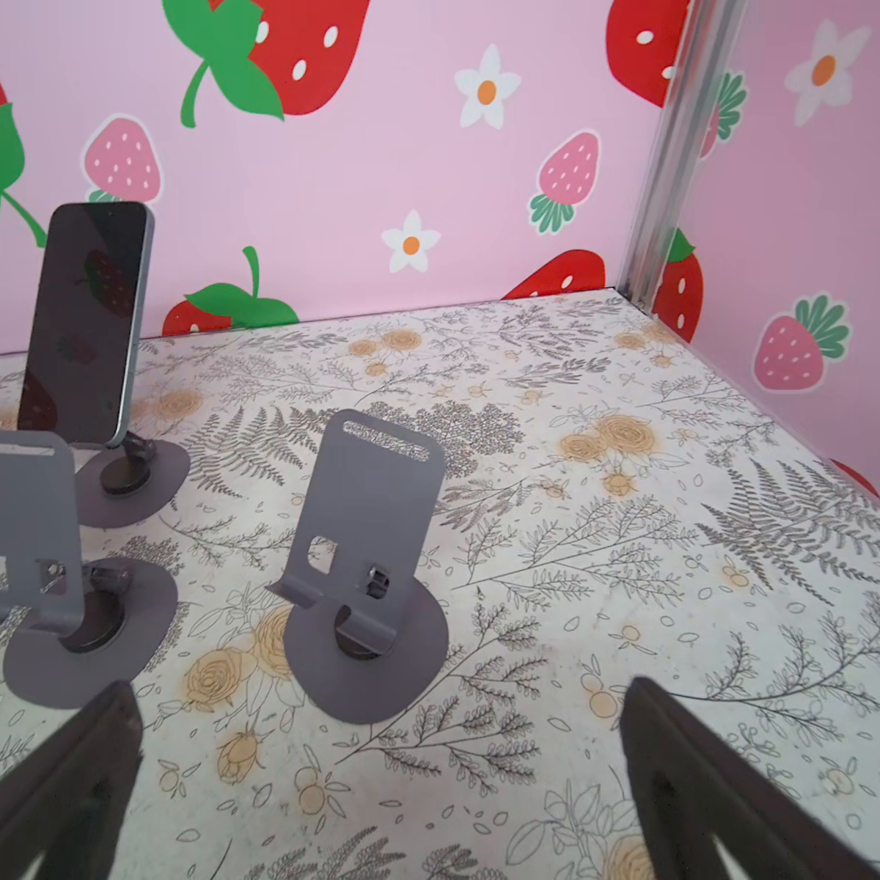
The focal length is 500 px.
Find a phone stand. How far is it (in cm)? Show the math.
Pixel: (367, 625)
Edges: (355, 411), (359, 723)
Apparent span = √((359 − 355)² + (723 − 411)²) = 312 px
Real span ≈ 13.9 cm
Distance = focal length × real span ÷ apparent span = 500 × 13.9 ÷ 312 = 22.3 cm
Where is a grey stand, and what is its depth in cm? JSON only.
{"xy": [133, 478], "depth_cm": 34.9}
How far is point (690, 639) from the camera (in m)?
0.26
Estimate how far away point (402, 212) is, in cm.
52.1
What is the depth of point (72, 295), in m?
0.31
